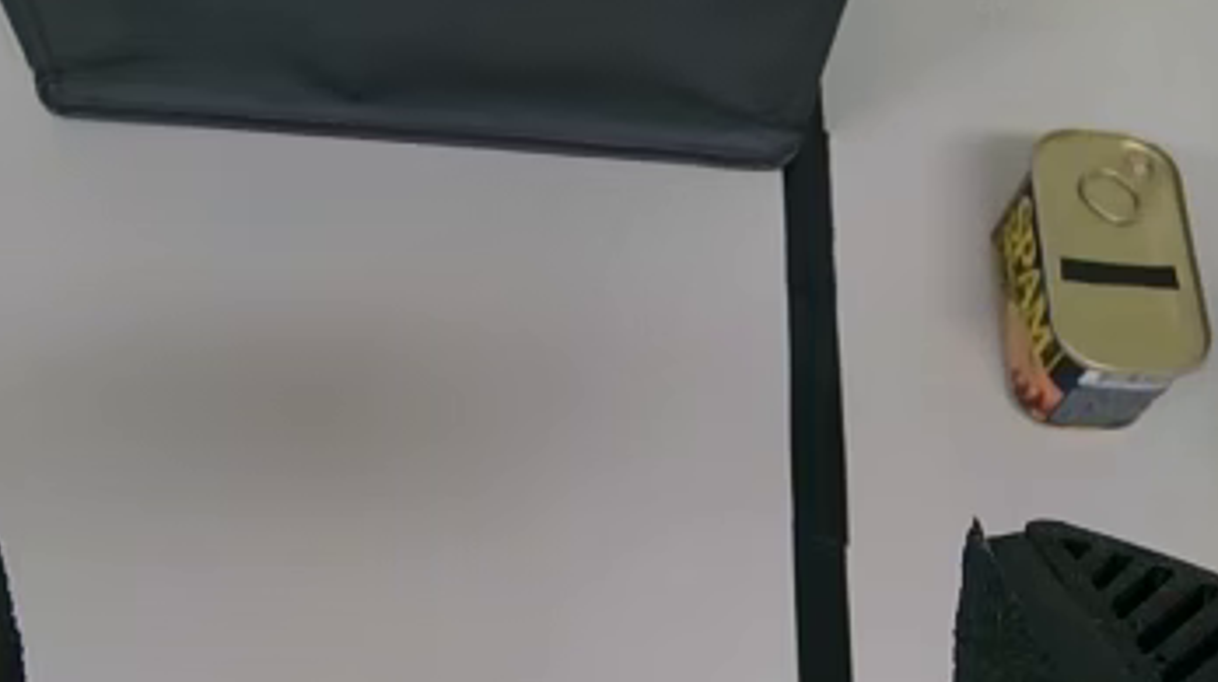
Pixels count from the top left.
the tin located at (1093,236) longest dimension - 11 cm
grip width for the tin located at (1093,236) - 6 cm
